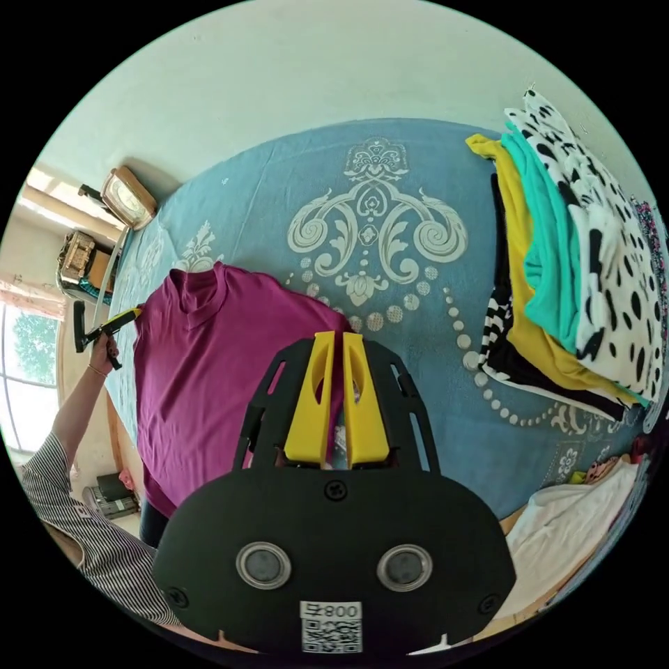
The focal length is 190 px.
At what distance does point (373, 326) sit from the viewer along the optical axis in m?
0.201

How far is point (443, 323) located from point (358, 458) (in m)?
0.167

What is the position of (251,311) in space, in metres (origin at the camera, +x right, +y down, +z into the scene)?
(-0.115, -0.037, 0.247)

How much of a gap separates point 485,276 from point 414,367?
12.8 cm

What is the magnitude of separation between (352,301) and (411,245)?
0.309ft

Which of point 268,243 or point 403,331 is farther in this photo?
point 268,243

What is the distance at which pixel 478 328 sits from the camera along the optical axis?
16.8 cm

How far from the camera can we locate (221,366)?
257 millimetres

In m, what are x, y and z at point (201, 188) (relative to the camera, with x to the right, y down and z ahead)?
(-0.391, -0.435, 0.379)

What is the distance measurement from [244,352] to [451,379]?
25.0 cm

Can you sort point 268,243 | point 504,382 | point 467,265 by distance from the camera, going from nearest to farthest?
point 504,382, point 467,265, point 268,243

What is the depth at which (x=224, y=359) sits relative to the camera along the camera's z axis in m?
0.257

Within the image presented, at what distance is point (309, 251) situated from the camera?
0.777ft

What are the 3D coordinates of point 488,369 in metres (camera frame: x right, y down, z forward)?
(0.146, 0.029, 0.153)

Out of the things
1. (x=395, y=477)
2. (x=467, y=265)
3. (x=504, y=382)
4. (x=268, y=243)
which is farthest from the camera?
(x=268, y=243)

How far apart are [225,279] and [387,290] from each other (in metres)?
0.234

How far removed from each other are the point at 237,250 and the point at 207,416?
275mm

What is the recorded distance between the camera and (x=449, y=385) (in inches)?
6.73

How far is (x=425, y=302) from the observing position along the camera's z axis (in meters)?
0.188

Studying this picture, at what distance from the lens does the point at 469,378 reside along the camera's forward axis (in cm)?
16.5

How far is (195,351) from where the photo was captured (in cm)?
28.1

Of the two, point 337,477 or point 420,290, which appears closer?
point 337,477

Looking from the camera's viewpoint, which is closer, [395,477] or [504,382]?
[395,477]
